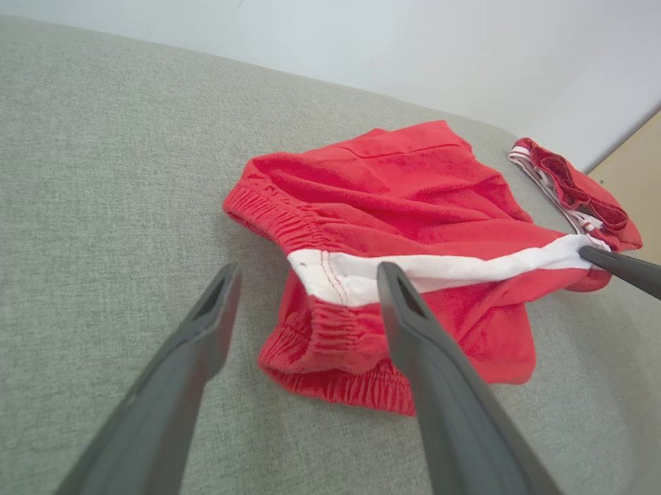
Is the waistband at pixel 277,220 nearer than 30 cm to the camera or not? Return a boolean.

true

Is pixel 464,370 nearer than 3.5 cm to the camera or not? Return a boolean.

false

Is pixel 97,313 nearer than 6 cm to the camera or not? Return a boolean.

false

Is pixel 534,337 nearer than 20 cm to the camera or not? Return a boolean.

false

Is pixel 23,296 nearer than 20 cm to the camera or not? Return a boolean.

true

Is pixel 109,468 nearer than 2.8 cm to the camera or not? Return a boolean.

false

